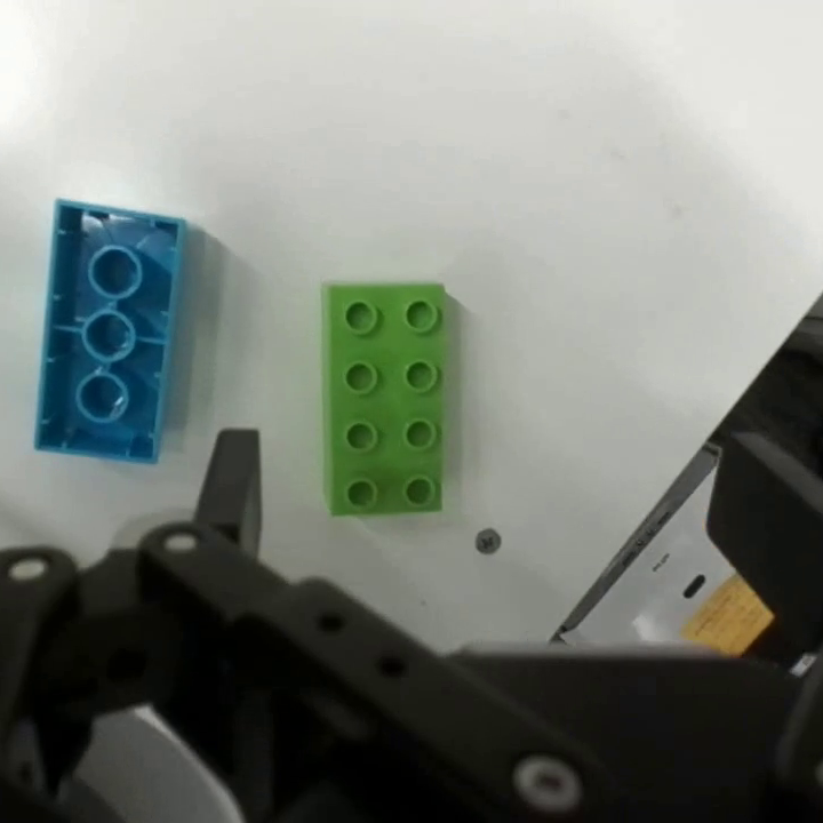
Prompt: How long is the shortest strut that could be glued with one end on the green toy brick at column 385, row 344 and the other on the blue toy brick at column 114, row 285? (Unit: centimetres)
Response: 3.9

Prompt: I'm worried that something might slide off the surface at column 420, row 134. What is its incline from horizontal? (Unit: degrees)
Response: 0

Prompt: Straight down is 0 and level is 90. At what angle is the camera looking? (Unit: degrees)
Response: 16

